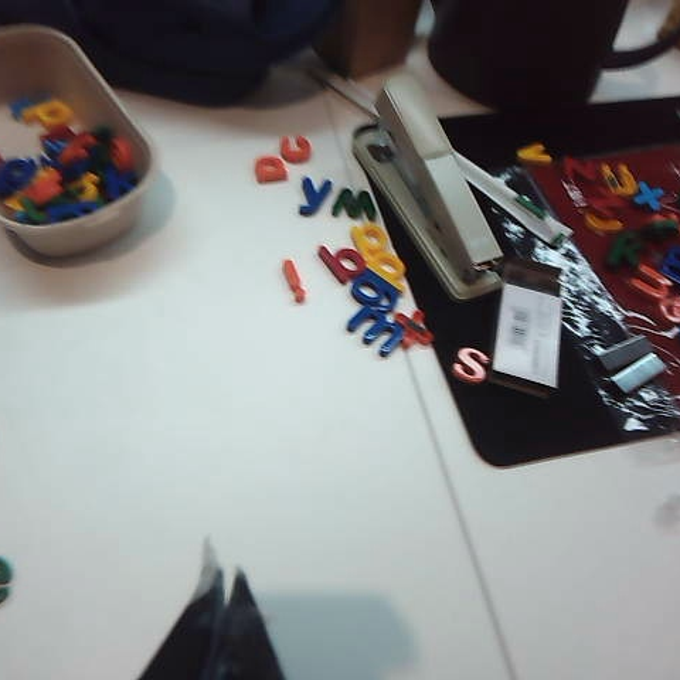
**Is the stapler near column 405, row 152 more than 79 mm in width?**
No.

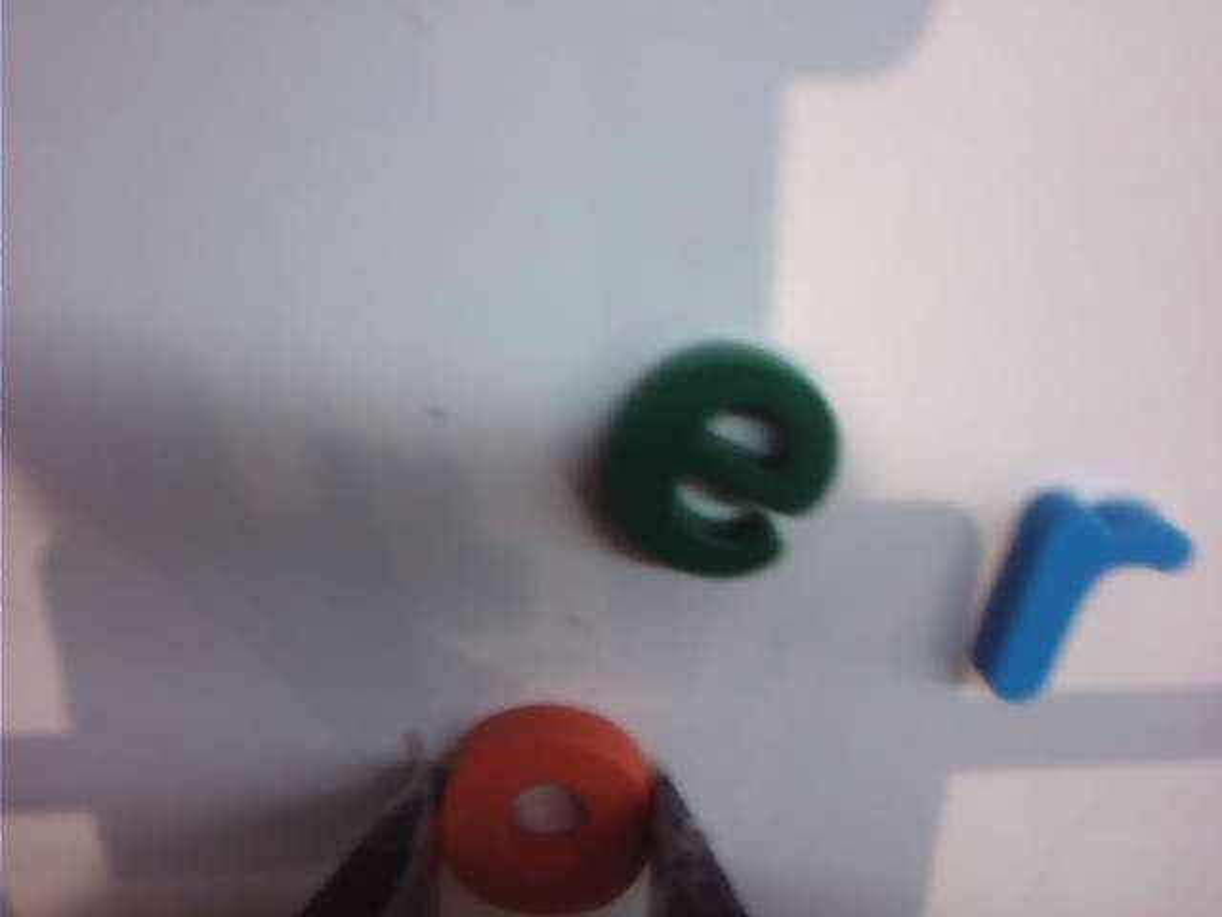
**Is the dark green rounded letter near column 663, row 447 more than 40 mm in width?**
No.

